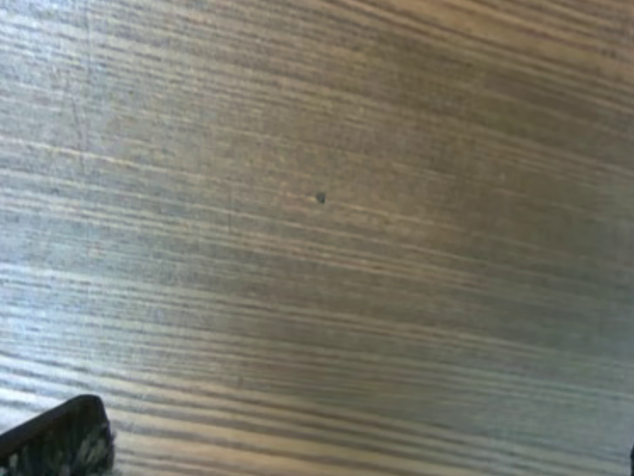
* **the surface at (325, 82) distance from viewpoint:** 15.4 centimetres
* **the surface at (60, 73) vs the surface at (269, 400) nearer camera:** the surface at (60, 73)
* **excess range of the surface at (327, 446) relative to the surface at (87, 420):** 9.8 centimetres
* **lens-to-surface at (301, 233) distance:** 16.7 centimetres
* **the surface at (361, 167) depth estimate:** 16.2 centimetres
